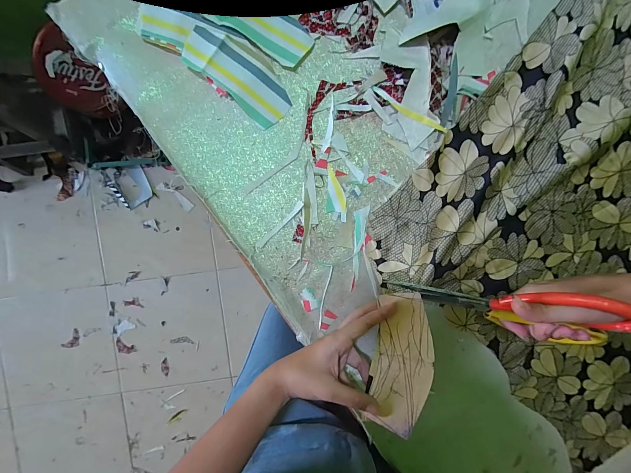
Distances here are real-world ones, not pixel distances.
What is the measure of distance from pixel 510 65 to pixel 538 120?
0.076m

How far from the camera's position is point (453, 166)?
36.5cm

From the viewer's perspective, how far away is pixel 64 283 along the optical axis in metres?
1.104

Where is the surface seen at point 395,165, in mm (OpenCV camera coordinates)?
(98, -87, 370)

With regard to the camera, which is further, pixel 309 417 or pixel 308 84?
pixel 309 417

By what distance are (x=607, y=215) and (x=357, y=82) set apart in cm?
35.2

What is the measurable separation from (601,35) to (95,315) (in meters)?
1.466

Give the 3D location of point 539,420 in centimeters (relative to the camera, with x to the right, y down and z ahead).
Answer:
(28.7, 23.6, 38.6)

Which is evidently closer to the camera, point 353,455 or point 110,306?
point 353,455

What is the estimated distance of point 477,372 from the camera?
379 mm

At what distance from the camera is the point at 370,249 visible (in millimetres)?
368

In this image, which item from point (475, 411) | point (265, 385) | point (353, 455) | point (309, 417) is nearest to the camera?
point (265, 385)

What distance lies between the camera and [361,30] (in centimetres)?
36.0

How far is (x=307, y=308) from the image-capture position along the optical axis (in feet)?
1.209

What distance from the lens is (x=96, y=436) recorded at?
3.633 feet

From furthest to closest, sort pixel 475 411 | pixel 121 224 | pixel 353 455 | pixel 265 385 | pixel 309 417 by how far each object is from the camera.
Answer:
pixel 121 224 > pixel 309 417 > pixel 475 411 > pixel 353 455 > pixel 265 385

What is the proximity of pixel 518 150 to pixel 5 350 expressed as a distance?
166.3 centimetres

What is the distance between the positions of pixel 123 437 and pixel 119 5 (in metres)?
1.365

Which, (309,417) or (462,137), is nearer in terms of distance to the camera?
(462,137)

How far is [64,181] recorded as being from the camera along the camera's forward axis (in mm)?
1072

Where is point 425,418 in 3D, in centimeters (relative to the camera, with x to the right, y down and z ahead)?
(14.2, 23.5, 38.9)

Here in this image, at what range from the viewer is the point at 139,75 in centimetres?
35.8

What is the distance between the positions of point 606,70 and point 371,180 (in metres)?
0.314
